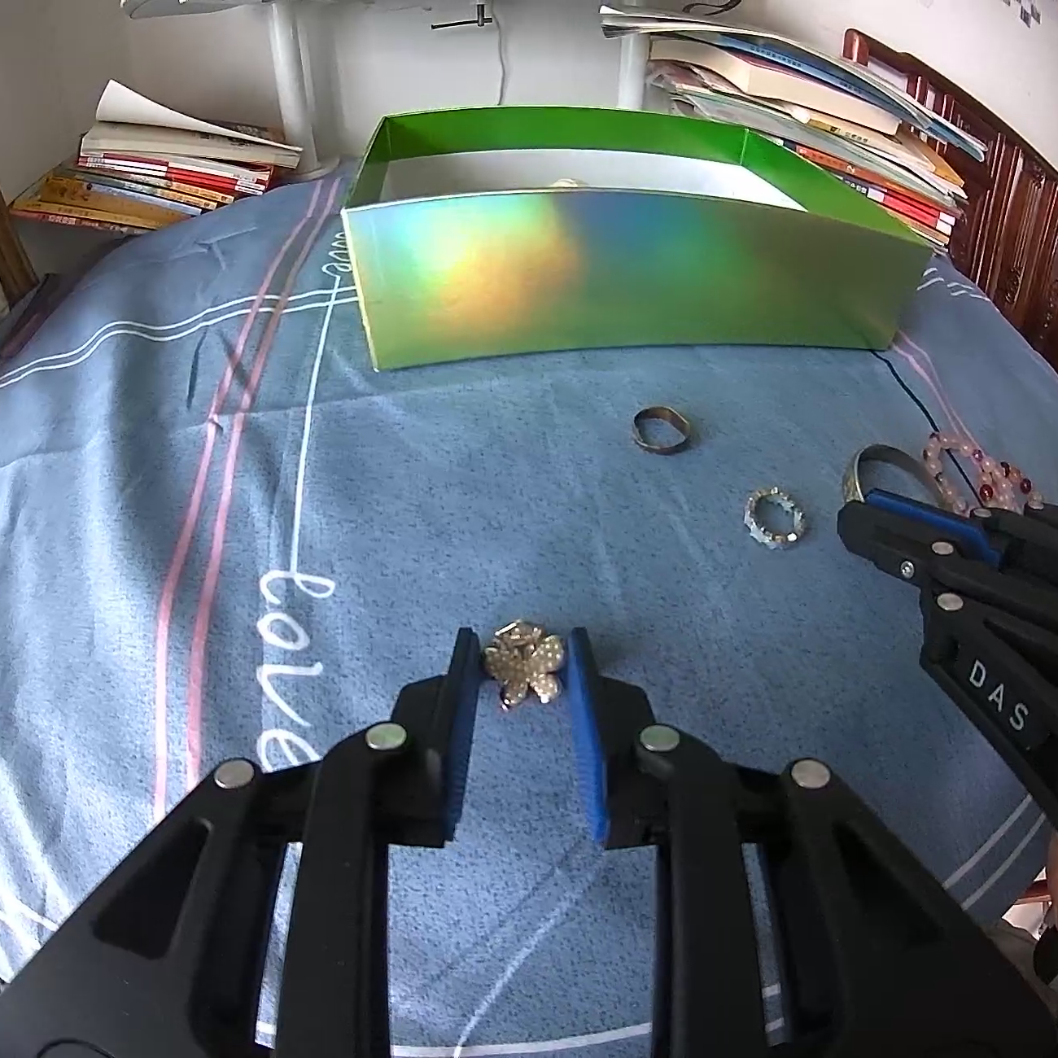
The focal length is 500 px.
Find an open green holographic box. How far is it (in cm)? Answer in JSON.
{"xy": [623, 276], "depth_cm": 17.2}
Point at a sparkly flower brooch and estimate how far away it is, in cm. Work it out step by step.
Pixel: (525, 673)
Edges: (518, 620), (530, 694)
Size in pixels = sqrt((530 - 518)**2 + (694 - 620)**2) = 75 px
True size ~ 2.0 cm
Depth = focal length * true size / size in pixels = 500 * 2.0 / 75 = 13.3 cm
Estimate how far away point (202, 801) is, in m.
0.055
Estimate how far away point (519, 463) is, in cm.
16.8
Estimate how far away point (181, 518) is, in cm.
15.4
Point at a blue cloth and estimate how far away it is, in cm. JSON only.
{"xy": [111, 505], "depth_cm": 15.5}
